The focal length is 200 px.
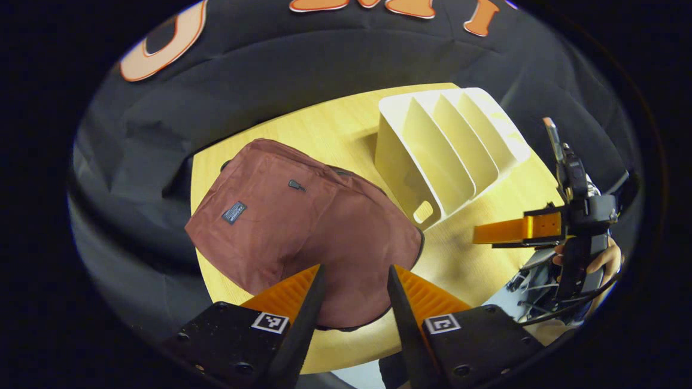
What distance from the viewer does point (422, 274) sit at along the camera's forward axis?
1.055 ft

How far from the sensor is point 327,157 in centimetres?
45.0

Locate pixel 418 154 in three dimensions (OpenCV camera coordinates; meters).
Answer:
(0.161, -0.103, 0.398)

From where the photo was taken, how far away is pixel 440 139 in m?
0.303

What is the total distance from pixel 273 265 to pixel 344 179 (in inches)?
8.53

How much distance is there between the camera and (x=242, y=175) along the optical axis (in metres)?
0.345

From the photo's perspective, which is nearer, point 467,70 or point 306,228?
point 306,228

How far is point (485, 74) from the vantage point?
0.485 metres

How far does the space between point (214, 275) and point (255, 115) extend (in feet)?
1.556

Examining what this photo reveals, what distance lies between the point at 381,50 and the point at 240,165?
19.32 inches

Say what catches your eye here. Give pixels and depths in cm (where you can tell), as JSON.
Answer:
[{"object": "schoolbag", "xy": [306, 233]}, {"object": "bookshelf", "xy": [443, 155], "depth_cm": 31.8}]

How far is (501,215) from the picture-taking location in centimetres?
36.4

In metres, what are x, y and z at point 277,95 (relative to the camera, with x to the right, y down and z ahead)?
(-0.182, -0.293, 0.417)

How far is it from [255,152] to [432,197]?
0.344 metres

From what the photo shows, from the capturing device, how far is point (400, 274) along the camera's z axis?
0.130 m

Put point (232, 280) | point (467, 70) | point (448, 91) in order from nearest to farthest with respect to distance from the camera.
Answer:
point (232, 280)
point (448, 91)
point (467, 70)

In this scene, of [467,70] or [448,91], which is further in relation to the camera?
[467,70]

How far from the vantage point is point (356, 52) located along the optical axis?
362 millimetres
